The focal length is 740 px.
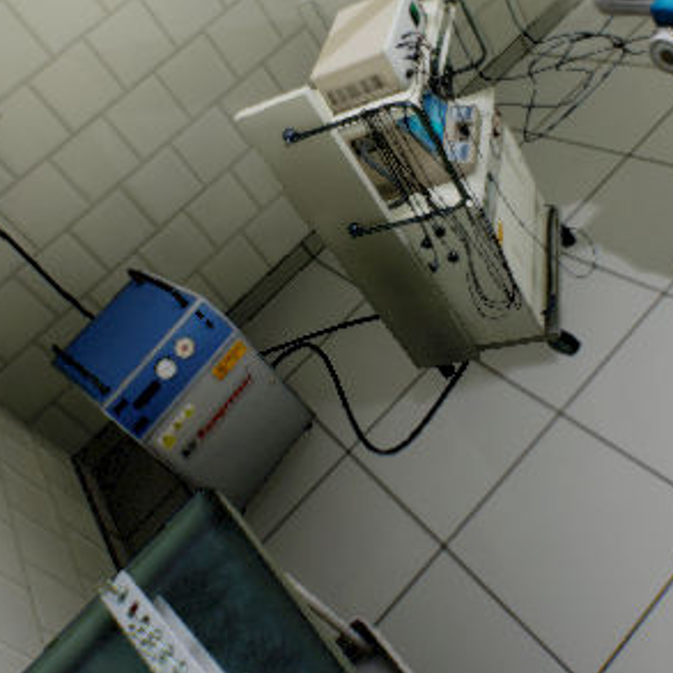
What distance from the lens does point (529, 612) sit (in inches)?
75.6

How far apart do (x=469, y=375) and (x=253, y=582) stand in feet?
4.27

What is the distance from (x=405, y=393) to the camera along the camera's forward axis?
2548 mm

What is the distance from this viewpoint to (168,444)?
2.21m

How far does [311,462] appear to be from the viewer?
2.58m

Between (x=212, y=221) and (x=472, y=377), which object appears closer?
(x=472, y=377)

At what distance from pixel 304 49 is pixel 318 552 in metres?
1.91

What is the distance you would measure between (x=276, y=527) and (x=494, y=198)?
1.26 meters

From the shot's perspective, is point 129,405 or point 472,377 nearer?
point 129,405

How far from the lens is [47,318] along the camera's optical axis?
2.83m

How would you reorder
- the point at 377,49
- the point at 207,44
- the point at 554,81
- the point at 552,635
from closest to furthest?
1. the point at 377,49
2. the point at 552,635
3. the point at 207,44
4. the point at 554,81

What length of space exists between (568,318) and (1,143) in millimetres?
2011

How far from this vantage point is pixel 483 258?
1924 millimetres

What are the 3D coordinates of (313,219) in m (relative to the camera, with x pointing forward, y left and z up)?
(1.98, 0.06, 0.33)

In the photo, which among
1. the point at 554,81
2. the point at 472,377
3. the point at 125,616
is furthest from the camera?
the point at 554,81

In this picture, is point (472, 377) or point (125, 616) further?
point (472, 377)

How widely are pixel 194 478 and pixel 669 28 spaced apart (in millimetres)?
1805

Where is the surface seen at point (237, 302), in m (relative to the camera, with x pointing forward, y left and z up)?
(3.23, 0.43, 0.17)

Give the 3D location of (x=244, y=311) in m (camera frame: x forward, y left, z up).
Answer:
(3.25, 0.40, 0.13)

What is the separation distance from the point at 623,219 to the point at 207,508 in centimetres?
179

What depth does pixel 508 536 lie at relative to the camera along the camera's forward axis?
2.06m

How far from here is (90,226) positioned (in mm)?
2765

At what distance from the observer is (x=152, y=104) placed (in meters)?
2.69
